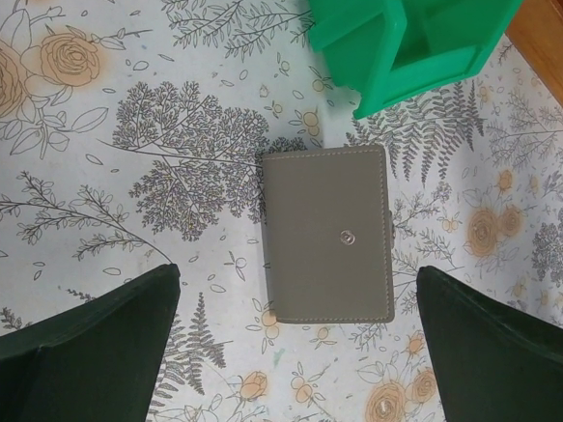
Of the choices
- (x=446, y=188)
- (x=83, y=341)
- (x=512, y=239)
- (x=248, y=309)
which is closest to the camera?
(x=83, y=341)

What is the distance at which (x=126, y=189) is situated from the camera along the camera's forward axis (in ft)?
0.75

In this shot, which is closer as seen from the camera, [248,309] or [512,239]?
[248,309]

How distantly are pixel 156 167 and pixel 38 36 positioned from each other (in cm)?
8.3

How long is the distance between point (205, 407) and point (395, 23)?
0.789 feet

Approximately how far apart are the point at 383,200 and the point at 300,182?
0.162ft

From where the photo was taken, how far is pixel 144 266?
0.23 meters

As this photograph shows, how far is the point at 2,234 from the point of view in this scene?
8.04 inches

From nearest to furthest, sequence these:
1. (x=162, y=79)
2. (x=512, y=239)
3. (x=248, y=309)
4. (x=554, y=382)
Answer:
(x=554, y=382)
(x=162, y=79)
(x=248, y=309)
(x=512, y=239)

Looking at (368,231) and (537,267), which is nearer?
(368,231)

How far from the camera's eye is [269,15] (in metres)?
0.27

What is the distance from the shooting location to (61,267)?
21.5 cm

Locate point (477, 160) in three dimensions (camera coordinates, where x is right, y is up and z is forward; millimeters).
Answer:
(173, 44, 356)

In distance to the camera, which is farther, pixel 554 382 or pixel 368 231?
pixel 368 231

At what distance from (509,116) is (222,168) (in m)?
0.28

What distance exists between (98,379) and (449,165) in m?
0.32

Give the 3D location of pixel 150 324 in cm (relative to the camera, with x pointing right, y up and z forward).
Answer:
(-3.8, -3.4, 12.3)

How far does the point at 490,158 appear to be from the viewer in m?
0.36

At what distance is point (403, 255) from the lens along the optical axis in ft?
1.04

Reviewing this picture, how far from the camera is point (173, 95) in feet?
0.79

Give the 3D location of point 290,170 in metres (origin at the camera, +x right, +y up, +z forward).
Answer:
(0.006, 0.024, 0.248)

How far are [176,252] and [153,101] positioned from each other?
85 mm

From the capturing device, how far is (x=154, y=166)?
23.5 centimetres
